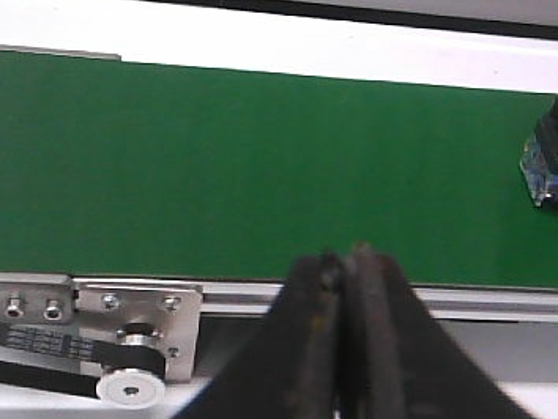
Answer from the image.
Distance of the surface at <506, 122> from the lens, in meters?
0.429
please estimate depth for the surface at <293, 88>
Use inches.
16.9
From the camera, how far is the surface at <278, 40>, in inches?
22.9
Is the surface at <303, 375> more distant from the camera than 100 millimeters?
Nope
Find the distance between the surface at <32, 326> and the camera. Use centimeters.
33.5
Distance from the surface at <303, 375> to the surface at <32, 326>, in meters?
0.277
